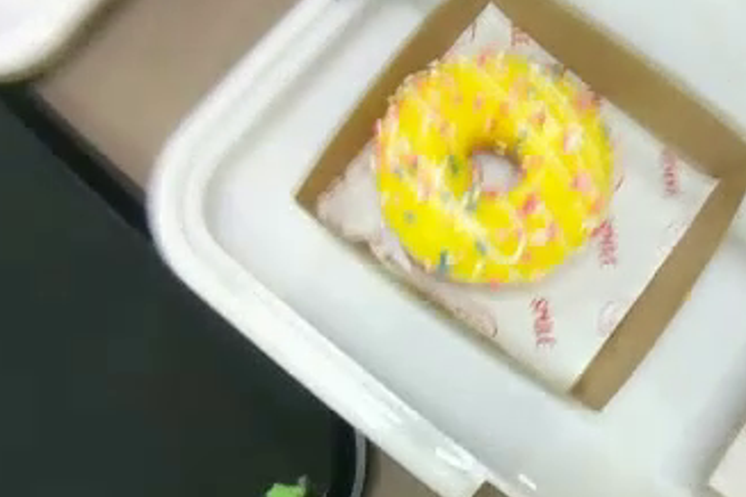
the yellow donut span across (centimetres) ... 9.2
